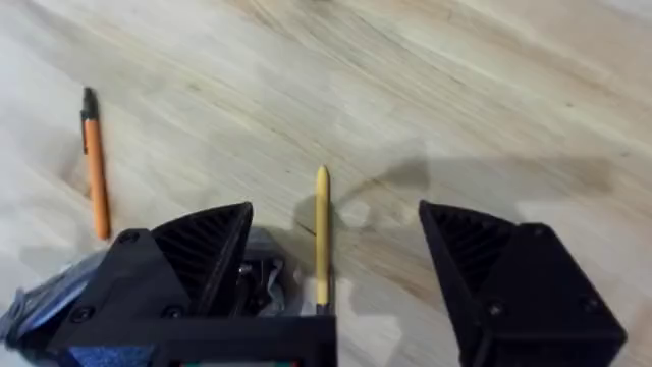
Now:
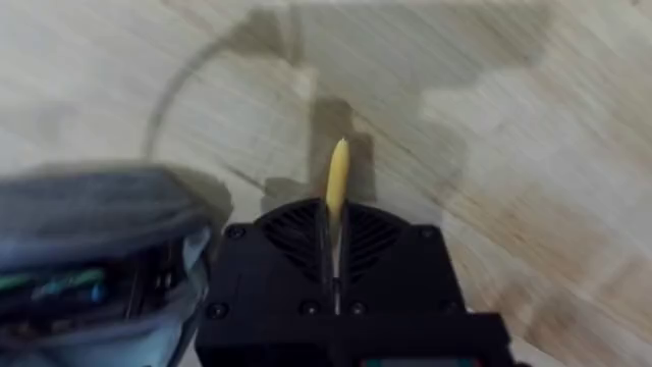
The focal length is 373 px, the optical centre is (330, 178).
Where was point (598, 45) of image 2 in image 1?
[550, 131]
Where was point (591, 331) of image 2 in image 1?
out of view
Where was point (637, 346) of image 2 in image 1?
out of view
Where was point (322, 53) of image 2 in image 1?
[358, 151]
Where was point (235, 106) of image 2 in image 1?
[307, 186]
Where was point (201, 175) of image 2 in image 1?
[285, 231]
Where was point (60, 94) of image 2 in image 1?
[212, 183]
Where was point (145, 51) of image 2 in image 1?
[258, 157]
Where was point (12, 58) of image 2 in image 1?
[192, 166]
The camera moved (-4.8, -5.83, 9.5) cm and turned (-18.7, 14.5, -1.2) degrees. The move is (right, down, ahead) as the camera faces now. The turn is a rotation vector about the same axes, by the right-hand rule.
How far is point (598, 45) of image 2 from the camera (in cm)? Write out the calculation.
Match in image 1: (550, 131)
Lens distortion: small
With the camera's turn undone = (550, 131) rotated by (18.7, -14.5, 1.2) degrees = (453, 14)
Shift in x = 453 - 598 = -145 px
Pixels from centre = 453 - 330 = 123 px
Depth = (focal length · move right - pixels from centre · move ahead) / shift = (373 · (-4.8) - 123 · 9.5) / (-145) = (-1790.4 - 1168.5) / (-145) = -2958.9 / (-145) = 20.4 cm
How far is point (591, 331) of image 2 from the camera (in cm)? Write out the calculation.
Match in image 1: out of view, so can't triangulate
Estimated depth ≈ 26.1 cm
